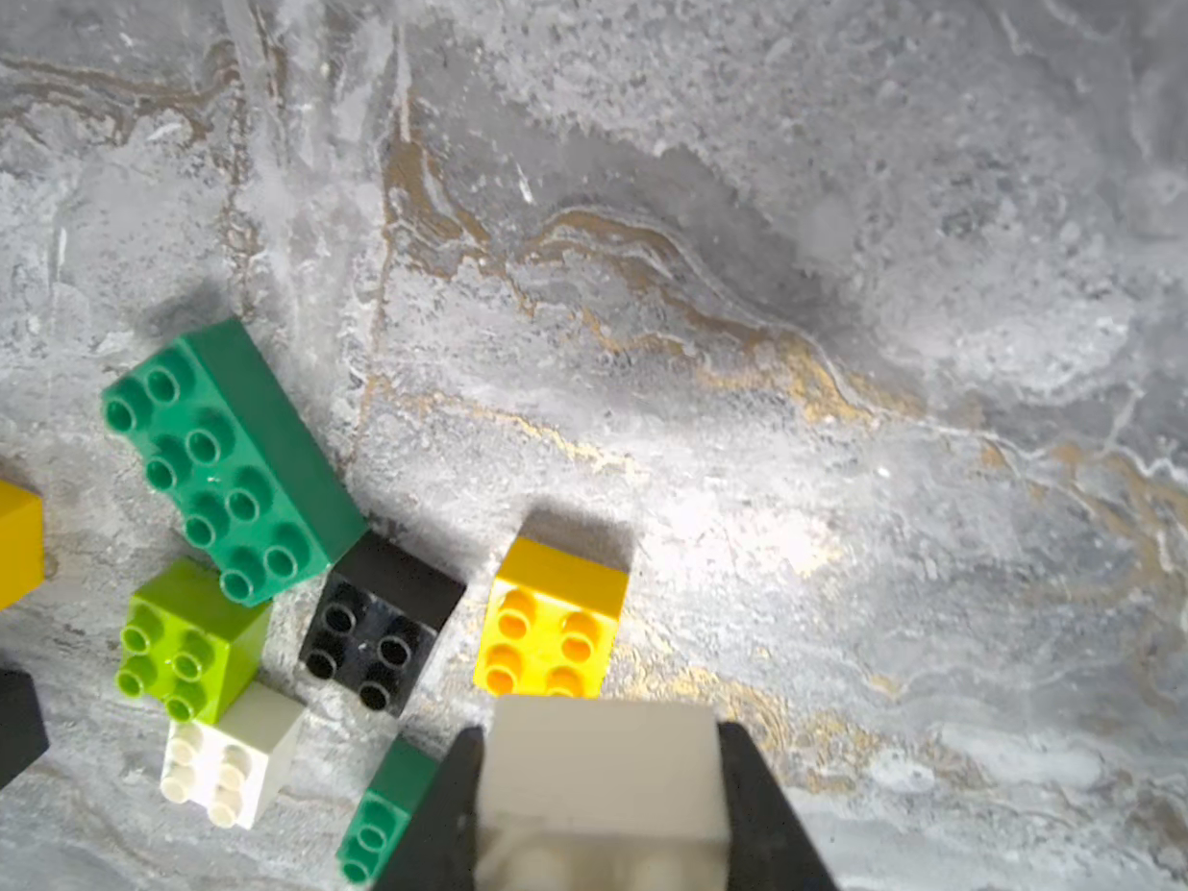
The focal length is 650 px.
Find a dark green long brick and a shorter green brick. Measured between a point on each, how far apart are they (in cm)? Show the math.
Dark green long brick: pixel (202, 410), depth ≈ 16.1 cm
Shorter green brick: pixel (407, 771), depth ≈ 19.8 cm
Difference in the image plane ≈ 11.1 cm
Depth difference = 19.8 - 16.1 = 3.7 cm
Distance = √(difference in the image plane² + depth difference²) = √(11.1² + 3.7²) = 11.7 cm
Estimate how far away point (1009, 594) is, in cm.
15.4
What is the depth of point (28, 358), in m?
0.187
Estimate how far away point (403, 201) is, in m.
0.154
